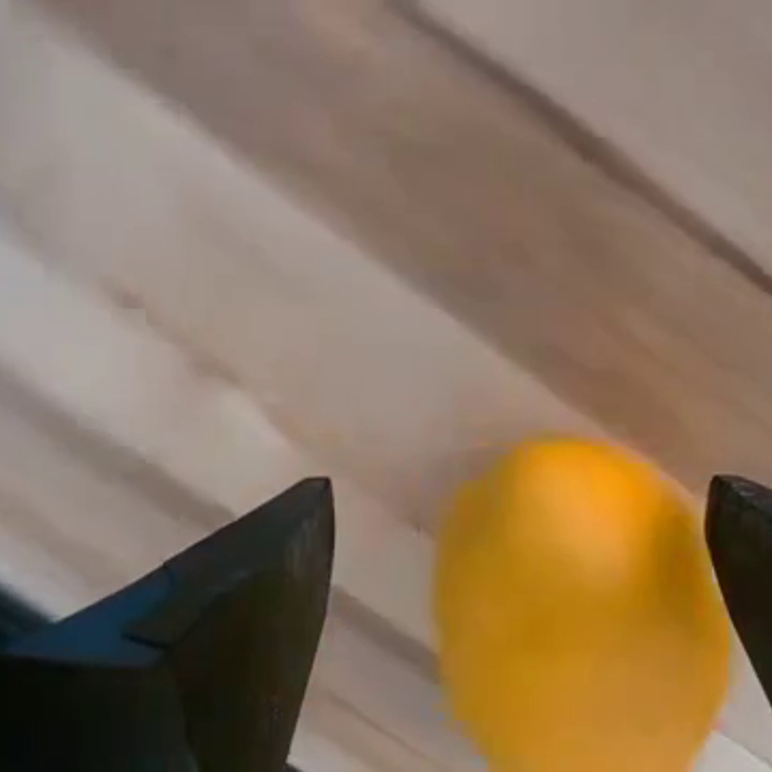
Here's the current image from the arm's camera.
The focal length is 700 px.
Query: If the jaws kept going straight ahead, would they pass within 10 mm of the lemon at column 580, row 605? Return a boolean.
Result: false
